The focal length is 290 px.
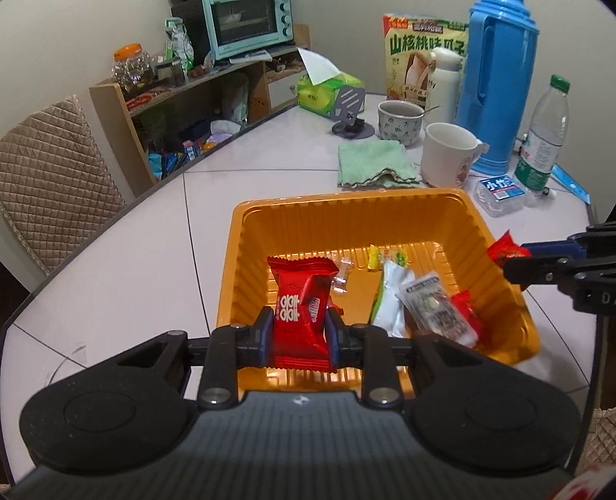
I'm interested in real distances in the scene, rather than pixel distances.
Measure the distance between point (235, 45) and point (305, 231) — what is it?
39.12 inches

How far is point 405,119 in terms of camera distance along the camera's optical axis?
439 mm

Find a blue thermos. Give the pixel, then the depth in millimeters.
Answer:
(497, 81), 315 millimeters

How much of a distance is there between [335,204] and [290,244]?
7.1cm

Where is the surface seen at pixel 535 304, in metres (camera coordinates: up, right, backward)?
(-0.075, 0.291, -0.260)

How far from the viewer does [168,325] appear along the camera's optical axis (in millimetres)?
290

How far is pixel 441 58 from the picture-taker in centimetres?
40.4

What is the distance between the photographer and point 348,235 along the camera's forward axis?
0.33 meters

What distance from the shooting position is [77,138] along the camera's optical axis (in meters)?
0.69

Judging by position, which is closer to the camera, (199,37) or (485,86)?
(485,86)

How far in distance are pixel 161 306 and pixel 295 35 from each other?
1315 mm

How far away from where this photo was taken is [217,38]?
2.765 feet

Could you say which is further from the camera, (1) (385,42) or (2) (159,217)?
(1) (385,42)

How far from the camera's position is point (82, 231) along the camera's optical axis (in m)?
0.82

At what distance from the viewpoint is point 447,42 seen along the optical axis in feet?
1.42

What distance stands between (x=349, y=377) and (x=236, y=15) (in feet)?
4.10

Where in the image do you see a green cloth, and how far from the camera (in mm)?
(375, 164), 418 mm

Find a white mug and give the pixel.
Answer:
(449, 154)

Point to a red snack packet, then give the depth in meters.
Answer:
(300, 304), 0.137 meters

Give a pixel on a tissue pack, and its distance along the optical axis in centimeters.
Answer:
(501, 190), 35.2 centimeters

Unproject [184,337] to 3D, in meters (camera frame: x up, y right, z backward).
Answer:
(-0.033, -0.041, -0.091)

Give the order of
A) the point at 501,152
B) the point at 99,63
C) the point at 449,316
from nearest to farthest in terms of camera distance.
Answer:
the point at 449,316
the point at 501,152
the point at 99,63

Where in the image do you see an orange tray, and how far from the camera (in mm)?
[347, 208], 309 mm
